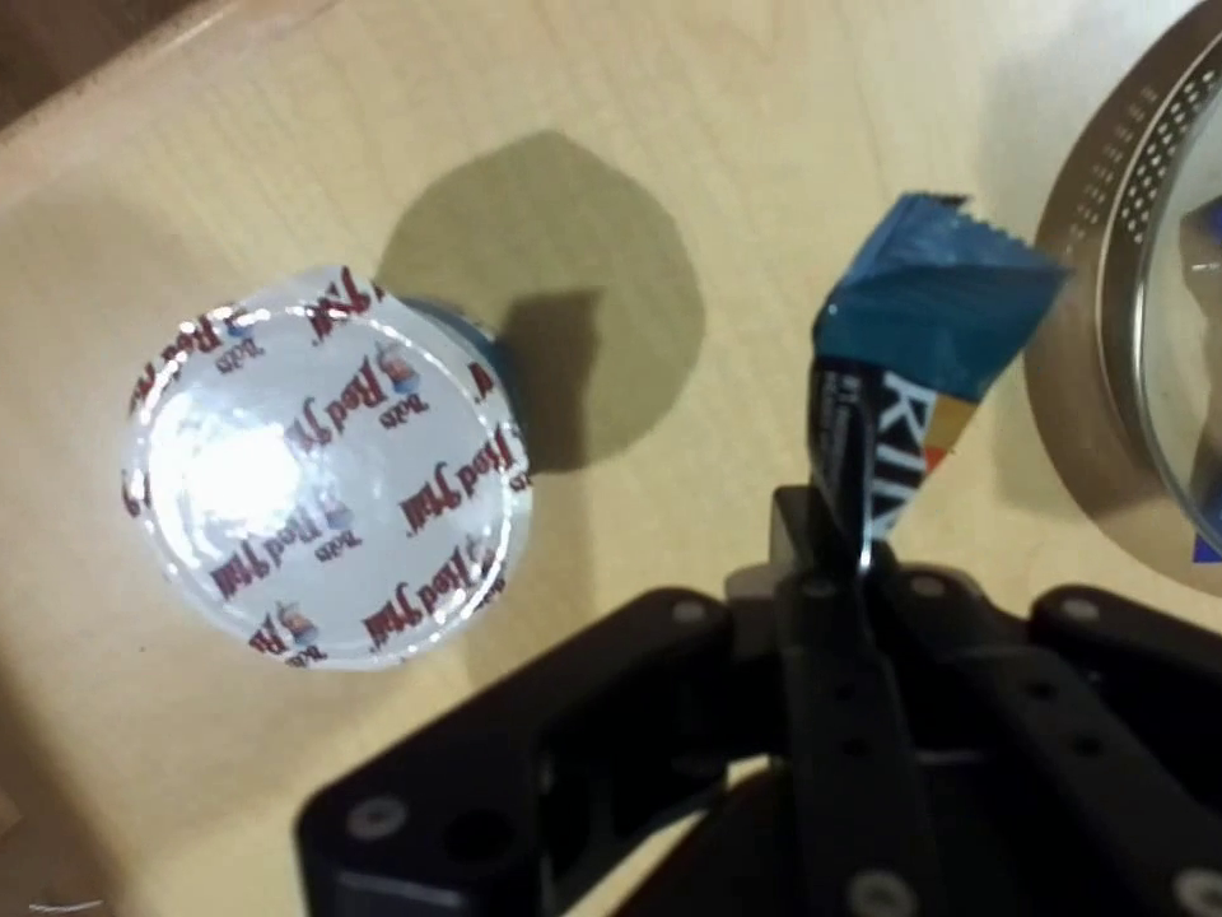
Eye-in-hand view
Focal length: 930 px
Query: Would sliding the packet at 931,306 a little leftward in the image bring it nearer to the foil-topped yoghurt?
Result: yes
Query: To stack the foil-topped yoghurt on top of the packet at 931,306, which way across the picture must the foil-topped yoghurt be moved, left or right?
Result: right
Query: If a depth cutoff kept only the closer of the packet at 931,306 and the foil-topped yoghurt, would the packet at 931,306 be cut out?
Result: no
